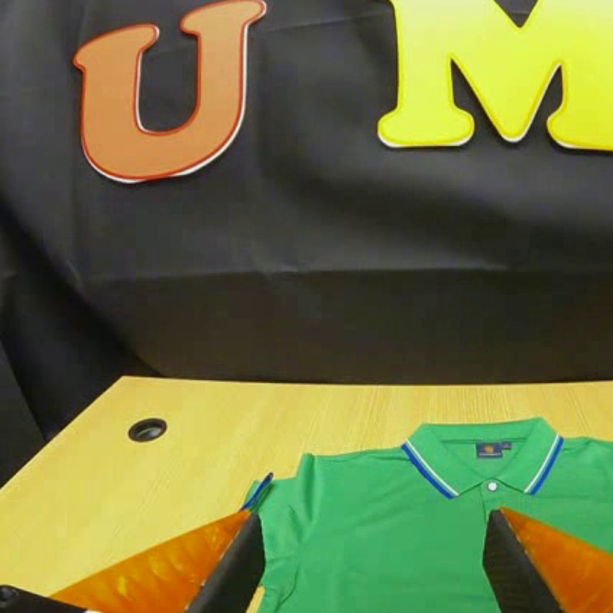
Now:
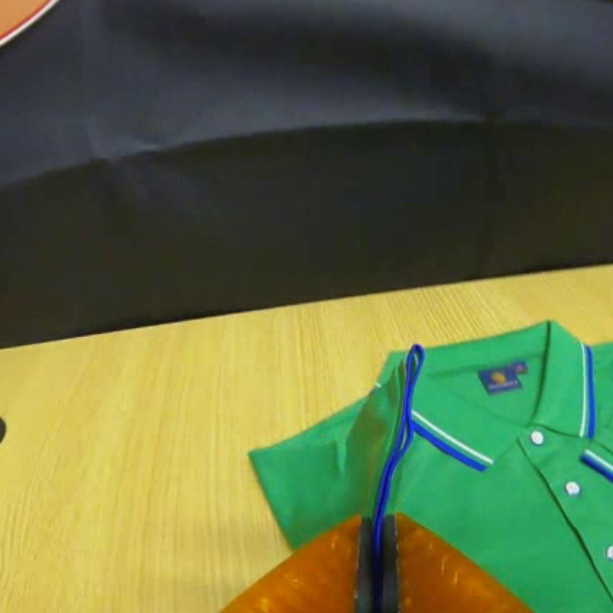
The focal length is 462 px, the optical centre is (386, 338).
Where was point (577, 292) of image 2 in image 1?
[582, 399]
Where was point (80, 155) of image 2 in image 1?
[245, 267]
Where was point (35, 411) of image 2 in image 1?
[189, 421]
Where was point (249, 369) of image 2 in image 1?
[333, 420]
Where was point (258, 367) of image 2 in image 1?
[339, 420]
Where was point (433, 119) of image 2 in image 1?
[476, 267]
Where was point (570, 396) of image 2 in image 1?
[529, 467]
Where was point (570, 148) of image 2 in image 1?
[583, 286]
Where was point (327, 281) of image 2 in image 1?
[400, 371]
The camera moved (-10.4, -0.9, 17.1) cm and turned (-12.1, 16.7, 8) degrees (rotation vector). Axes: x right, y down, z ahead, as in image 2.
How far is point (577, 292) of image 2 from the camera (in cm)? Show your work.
Same point in image 1: (582, 399)
Lens distortion: too large to triangulate
Estimated depth: about 42.4 cm
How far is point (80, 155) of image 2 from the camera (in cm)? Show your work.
Same point in image 1: (245, 267)
Lens distortion: too large to triangulate
Estimated depth: about 27.7 cm
